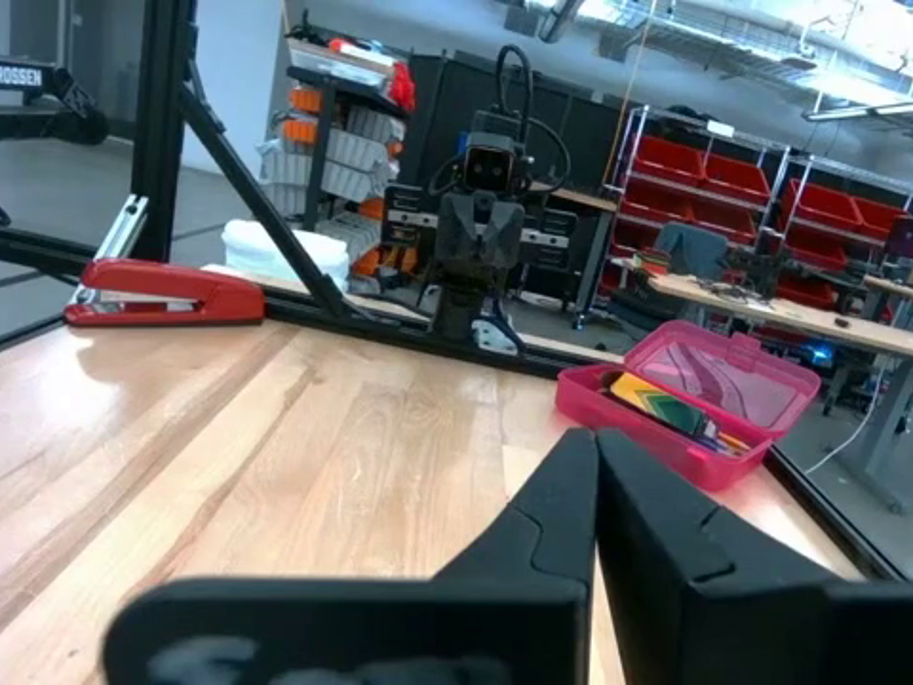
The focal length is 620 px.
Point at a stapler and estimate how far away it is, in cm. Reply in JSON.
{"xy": [135, 293], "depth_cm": 60.2}
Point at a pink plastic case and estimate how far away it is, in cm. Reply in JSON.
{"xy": [752, 389], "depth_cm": 76.7}
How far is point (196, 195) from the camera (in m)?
4.307
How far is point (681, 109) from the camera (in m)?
4.557
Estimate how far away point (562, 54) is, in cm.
479.3
